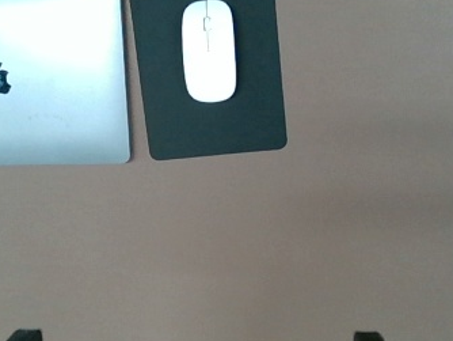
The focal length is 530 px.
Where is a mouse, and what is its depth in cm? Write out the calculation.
Position in the image: (206, 21)
Edges: (182, 50), (233, 50)
Apparent span = 233 - 182 = 51 px
Real span ≈ 5.9 cm
Depth = focal length × real span / apparent span = 530 × 5.9 / 51 = 61.3 cm
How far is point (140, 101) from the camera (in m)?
0.615
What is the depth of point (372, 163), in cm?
62.0
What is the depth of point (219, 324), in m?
0.664
